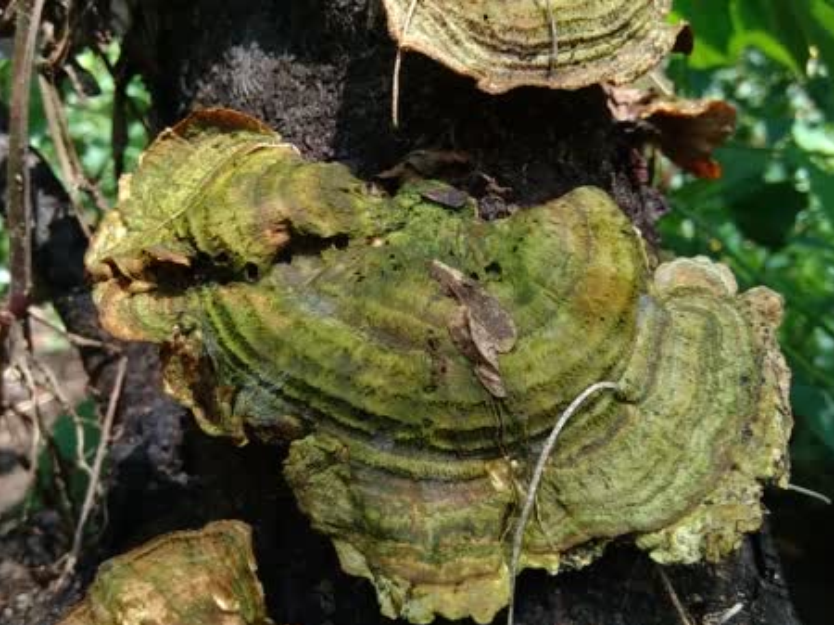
- Please estimate how far the spot at pixel (227, 382) lies from the green mossy mushroom cap at (449, 362). I need it in cm. Roughly is fine.
= 4
- Which is farther from the spot the photo was taken from, the thin twig at (97, 466) or the spot at pixel (349, 327)?
= thin twig at (97, 466)
- Now find how far the spot at pixel (349, 327) is from the thin twig at (97, 466). I need it in cm. Roughly is fine.
= 9
- Find the distance between the green mossy mushroom cap at (449, 362) and the camera. I need it in cm. Roughly is fine.
= 25
- Can you tell how far the spot at pixel (592, 258) is from the camera in cm? Roughly is fine.
= 26
